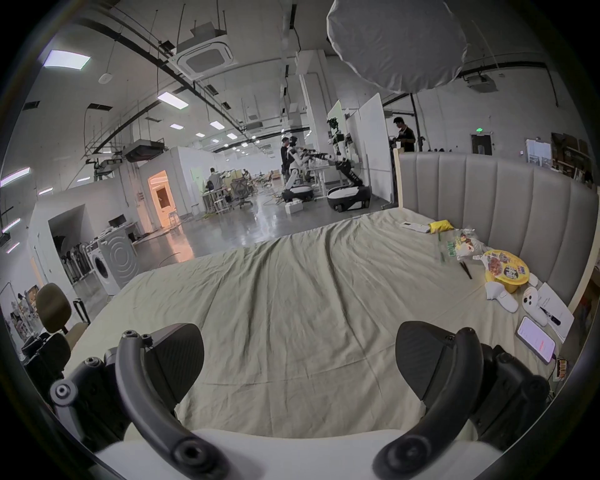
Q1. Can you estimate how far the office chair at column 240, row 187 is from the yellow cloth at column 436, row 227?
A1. 500.5 centimetres

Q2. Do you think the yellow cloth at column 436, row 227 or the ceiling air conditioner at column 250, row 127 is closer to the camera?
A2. the yellow cloth

